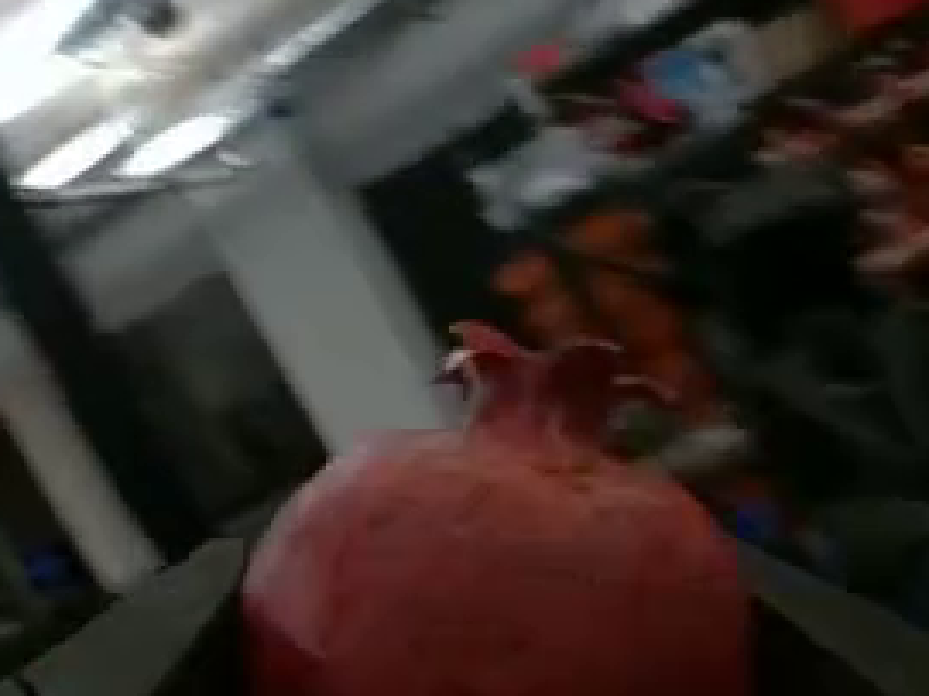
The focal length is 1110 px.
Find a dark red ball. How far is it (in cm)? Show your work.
Position in the image: (498, 680)
Edges: (245, 654), (749, 654)
Apparent size = 749 − 245 = 504 px
Physical size ≈ 4.0 cm
Distance = focal length × physical size / apparent size = 1110 × 4.0 / 504 = 8.8 cm
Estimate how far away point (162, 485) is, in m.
0.687
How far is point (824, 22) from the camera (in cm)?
199.1
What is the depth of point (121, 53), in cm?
457.7
